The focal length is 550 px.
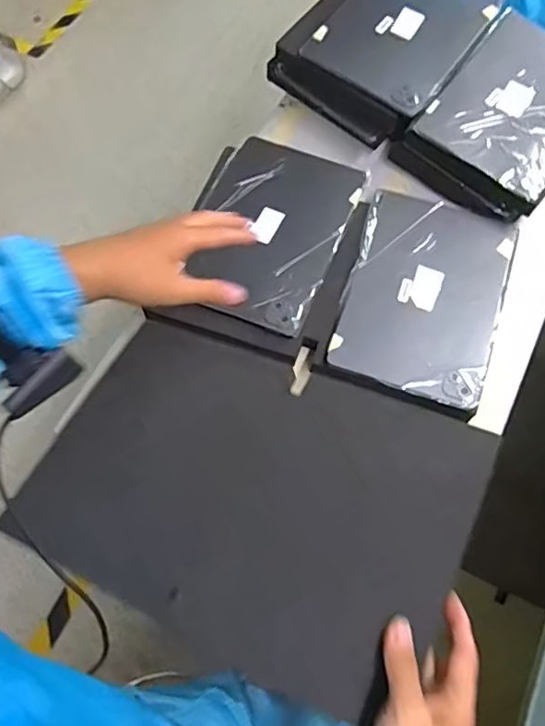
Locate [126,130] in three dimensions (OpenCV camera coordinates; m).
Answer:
(-0.413, -0.658, 1.636)

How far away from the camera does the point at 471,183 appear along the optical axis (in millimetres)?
685

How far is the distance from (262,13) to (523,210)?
1.394 metres

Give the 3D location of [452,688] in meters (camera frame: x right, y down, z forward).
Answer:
(0.126, 0.228, 0.369)

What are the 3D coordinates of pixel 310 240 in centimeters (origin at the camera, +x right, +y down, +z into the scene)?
(4.5, -14.3, 66.5)

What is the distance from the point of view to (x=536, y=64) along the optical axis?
726 mm

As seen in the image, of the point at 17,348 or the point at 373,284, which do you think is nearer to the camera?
the point at 17,348

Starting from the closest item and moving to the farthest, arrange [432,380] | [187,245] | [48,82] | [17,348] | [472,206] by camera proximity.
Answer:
[17,348] < [187,245] < [432,380] < [472,206] < [48,82]

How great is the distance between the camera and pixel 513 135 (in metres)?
0.683

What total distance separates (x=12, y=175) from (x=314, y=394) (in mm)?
1379

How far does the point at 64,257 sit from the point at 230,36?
1571 millimetres

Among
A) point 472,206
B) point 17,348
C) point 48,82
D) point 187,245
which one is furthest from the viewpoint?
point 48,82

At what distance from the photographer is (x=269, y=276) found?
0.642 meters

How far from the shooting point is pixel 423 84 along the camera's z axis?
69.8 centimetres

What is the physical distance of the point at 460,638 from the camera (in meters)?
0.392

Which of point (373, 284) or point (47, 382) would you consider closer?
point (47, 382)

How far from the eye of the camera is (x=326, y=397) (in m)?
0.510

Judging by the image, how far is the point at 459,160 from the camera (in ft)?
2.234

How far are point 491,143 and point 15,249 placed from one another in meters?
0.550

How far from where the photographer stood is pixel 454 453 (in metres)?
0.459

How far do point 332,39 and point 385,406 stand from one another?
1.671 ft

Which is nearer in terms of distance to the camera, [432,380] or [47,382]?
[47,382]

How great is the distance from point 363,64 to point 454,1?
0.566ft
